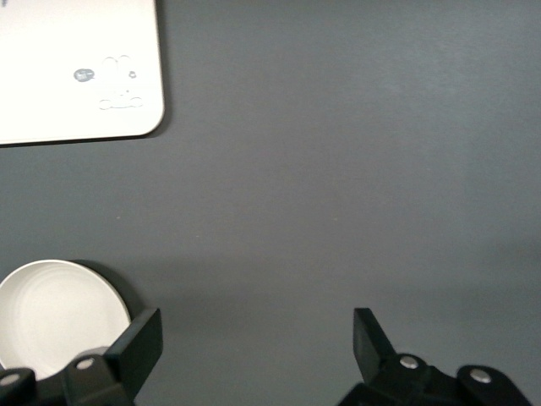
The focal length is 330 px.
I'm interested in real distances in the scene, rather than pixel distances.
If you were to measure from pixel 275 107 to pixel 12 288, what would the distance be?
1.372 feet

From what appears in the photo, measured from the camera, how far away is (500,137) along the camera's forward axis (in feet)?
1.24

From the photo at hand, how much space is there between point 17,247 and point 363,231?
1.534 feet

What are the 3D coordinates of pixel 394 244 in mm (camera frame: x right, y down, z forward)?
(151, 50, 405)

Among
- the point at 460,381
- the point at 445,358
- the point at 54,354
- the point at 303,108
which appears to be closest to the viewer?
the point at 460,381

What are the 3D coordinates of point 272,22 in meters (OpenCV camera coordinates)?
(0.000, -0.214, 0.383)

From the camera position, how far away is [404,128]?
1.268 feet

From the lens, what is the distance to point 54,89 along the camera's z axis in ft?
1.35

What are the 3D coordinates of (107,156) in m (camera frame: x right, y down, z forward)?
(-0.213, -0.062, 0.420)

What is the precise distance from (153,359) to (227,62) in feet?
1.14

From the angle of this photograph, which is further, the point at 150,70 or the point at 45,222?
the point at 45,222

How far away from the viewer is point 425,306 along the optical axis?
1.351ft

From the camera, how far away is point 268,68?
1.280ft

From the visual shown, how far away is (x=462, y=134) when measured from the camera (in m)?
0.38

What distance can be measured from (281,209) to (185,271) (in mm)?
152

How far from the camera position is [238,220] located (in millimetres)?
417

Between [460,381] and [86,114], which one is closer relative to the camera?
[460,381]

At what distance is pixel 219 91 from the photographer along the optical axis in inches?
15.70

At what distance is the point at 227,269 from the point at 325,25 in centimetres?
32.0

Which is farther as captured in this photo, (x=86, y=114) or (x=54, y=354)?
(x=54, y=354)

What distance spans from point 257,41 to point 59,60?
0.823 feet

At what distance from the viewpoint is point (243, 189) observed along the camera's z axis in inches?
16.21

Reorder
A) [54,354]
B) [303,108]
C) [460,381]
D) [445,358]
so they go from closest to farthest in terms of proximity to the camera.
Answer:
[460,381] → [303,108] → [445,358] → [54,354]
